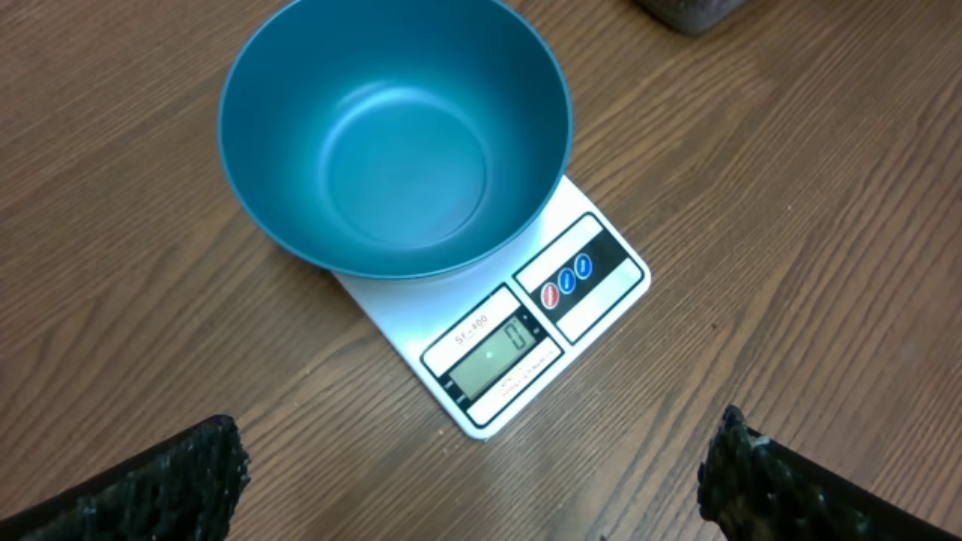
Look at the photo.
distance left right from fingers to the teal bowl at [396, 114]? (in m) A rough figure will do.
Left by 0.06 m
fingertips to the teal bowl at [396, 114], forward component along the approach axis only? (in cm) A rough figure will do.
25 cm
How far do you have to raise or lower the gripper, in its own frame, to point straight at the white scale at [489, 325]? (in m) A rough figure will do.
Down by 0.08 m
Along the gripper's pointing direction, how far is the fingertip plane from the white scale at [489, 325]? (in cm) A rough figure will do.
17 cm
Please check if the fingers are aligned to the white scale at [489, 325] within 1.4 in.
No
